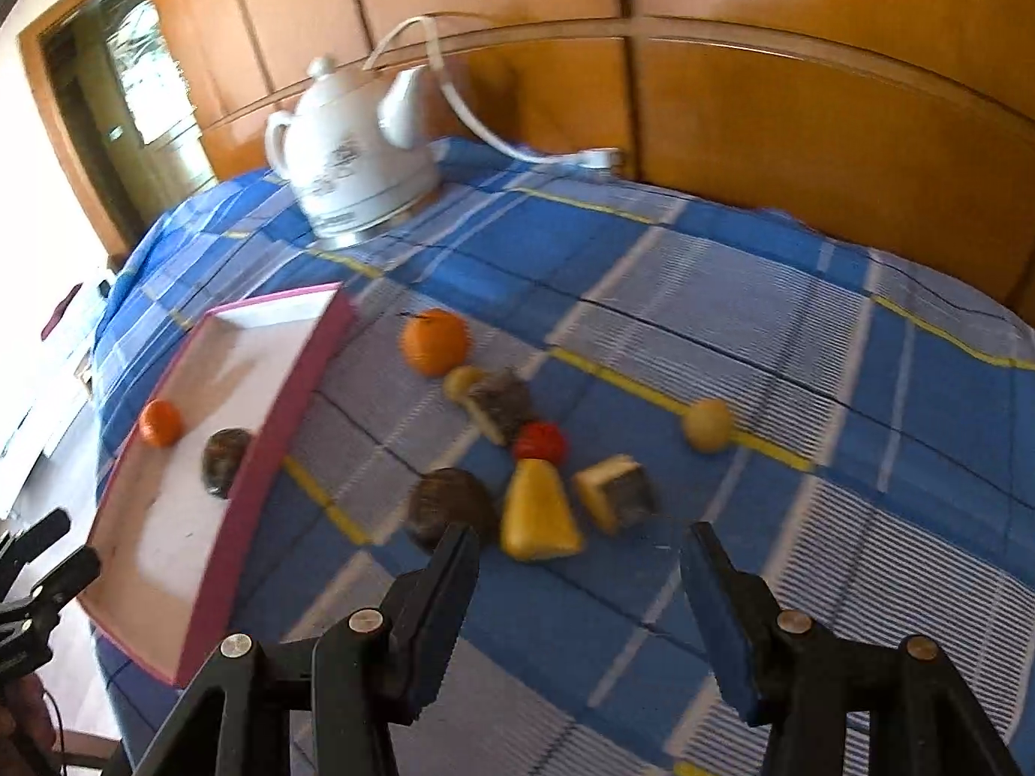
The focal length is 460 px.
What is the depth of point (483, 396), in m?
0.226
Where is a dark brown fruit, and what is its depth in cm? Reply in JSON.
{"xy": [448, 494], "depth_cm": 20.5}
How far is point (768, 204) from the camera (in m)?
0.366
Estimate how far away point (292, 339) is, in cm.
32.2
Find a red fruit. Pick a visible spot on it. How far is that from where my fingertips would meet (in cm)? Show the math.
Where the fingertips would meet: pixel (582, 535), depth: about 12.9 cm
Red fruit: pixel (540, 440), depth: about 22.3 cm
Ahead = object depth - fingertip depth = 22.3 - 12.9 = 9.4 cm
Right of the fingertips: about -1.9 cm
Down from the fingertips: about -2.1 cm
Straight-line distance = sqrt(ahead^2 + right^2 + down^2) = sqrt(9.4^2 + (-1.9)^2 + (-2.1)^2) = 9.8 cm
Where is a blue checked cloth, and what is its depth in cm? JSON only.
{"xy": [928, 467], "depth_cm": 20.3}
